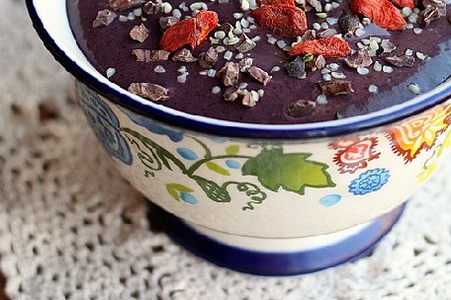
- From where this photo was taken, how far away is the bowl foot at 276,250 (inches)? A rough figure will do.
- 17 inches.
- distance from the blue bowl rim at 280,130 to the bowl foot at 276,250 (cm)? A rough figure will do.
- 8 centimetres.
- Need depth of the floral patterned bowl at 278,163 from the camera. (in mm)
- 376 millimetres.
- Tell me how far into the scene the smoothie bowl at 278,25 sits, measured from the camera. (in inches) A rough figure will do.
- 16 inches.
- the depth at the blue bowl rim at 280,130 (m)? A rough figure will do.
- 0.36 metres.
